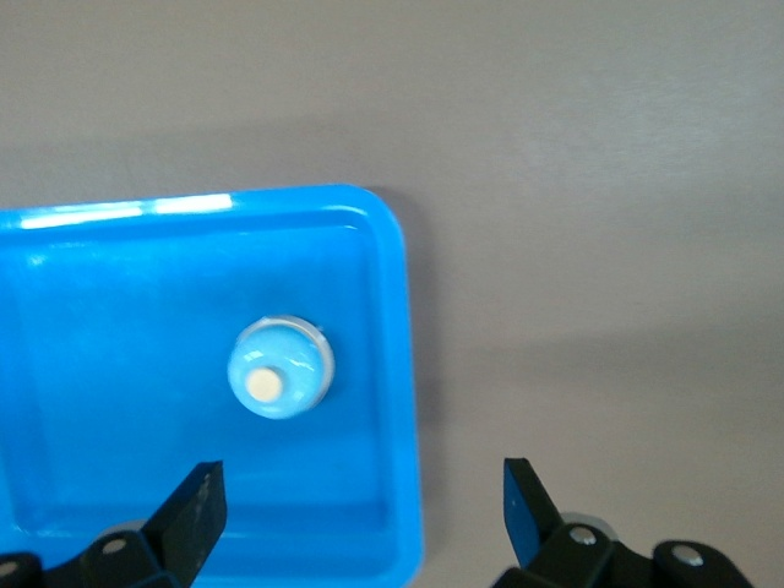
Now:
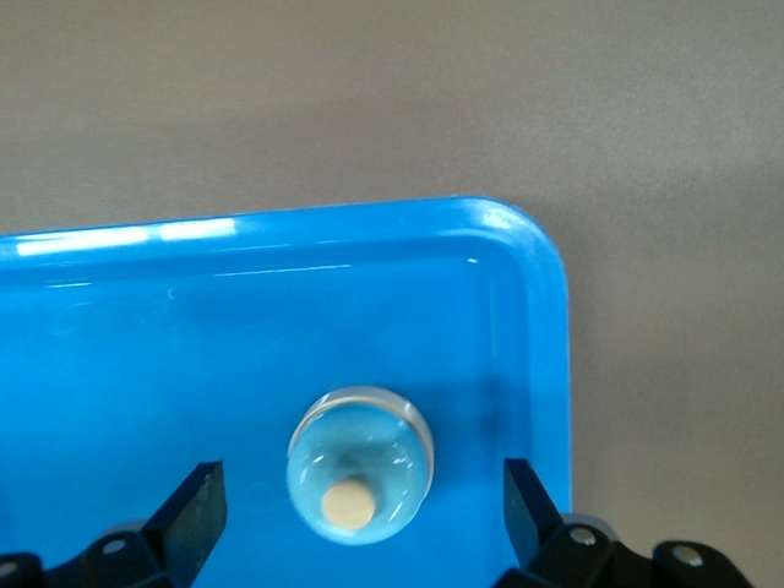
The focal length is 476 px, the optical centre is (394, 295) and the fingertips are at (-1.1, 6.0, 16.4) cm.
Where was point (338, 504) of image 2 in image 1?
[258, 382]
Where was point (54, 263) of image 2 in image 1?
[72, 228]
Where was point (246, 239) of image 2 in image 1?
[206, 212]
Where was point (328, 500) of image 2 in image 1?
[252, 380]
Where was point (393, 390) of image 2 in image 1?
[306, 319]
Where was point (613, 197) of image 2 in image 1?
[445, 187]
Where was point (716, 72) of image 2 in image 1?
[512, 104]
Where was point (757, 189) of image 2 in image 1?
[544, 182]
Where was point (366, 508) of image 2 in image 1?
[276, 387]
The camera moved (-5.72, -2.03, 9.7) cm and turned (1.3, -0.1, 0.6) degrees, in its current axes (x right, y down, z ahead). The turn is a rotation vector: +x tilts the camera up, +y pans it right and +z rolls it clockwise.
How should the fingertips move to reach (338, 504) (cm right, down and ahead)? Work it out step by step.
Same point in image 1: (258, 382)
Lens distortion: small
With the camera's turn undone = (258, 382) rotated by (-1.3, 0.1, -0.6) degrees = (259, 395)
Disparity in y = 395 - 504 = -109 px
Pixels from centre = 395 - 295 = 100 px
Depth = (focal length * move down - pixels from centre * move ahead) / disparity = (476 * (-2.03) - 100 * 9.7) / (-109) = (-966.28 - 970) / (-109) = -1936.28 / (-109) = 17.8 cm
Right of the camera = (x - centre x) * depth / focal length = (338 - 394) * 17.8 / 476 = -2.1 cm
Down from the camera = (y - centre y) * depth / focal length = (504 - 295) * 17.8 / 476 = 7.8 cm
From the fingertips = (right, down, depth) - fingertips = (-2.1, 7.8, 17.8) - (-1.1, 6.0, 16.4) = (-1.0, 1.8, 1.4) cm
Would the fingertips close on that exact spot? no
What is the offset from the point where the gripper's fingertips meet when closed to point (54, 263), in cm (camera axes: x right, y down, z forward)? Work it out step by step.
Same point in image 1: (72, 228)
Lens distortion: small, but the parallax is too slight for a reliable depth
Depth by eye ~ 18.2 cm
Right of the camera ~ -13.2 cm
Down from the camera ~ -1.2 cm
From the fingertips = (right, down, depth) - fingertips = (-13.2, -1.2, 18.2) - (-1.1, 6.0, 16.4) = (-12.1, -7.2, 1.8) cm
Would the fingertips close on that exact spot? no
